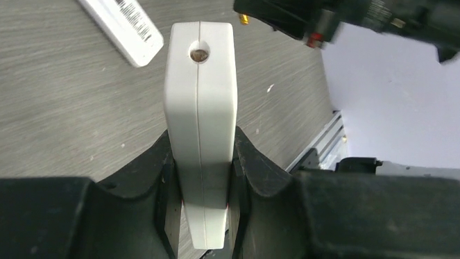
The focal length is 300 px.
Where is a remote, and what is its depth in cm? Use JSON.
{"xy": [200, 99], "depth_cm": 7.9}
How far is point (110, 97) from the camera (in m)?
0.297
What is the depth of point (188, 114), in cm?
8.2
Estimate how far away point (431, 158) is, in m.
0.690
